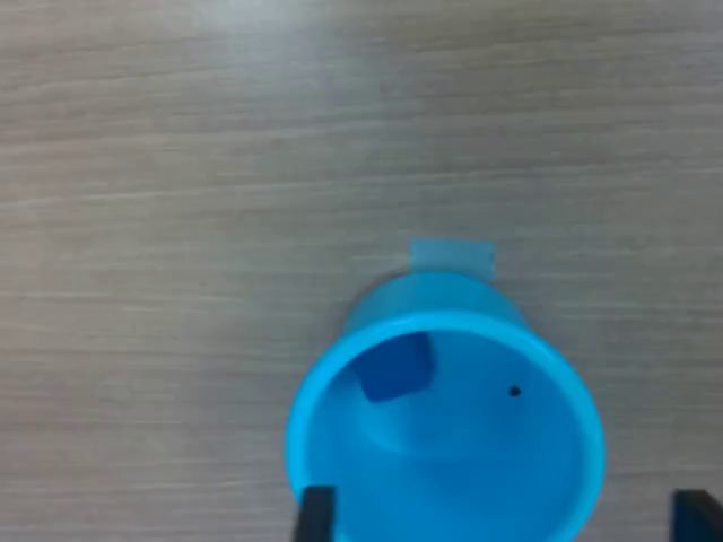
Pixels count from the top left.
Tell me the distance between the camera and the spot at pixel x=590, y=379. Report lengths in m. Tell me briefly. The spot at pixel x=590, y=379 sits about 0.286 m away.
Depth to the spot at pixel x=506, y=232, please. Report lengths in m. Tell me briefly. About 0.270 m.
How far back from the lens is the spot at pixel x=40, y=200? Report lengths in m. Tell me briefly. I'd estimate 0.278 m.
What's the z-distance of the spot at pixel x=567, y=99 from the camera? Report lengths in m. Tell me briefly. Estimated at 0.254 m.
What is the distance between the spot at pixel x=40, y=200 and the spot at pixel x=524, y=448, measured point to point? Report lengths in m. Tell me briefly. approx 0.213 m
Quick one: depth of the spot at pixel x=524, y=448? Report lengths in m. Tell me briefly. It's about 0.263 m away.
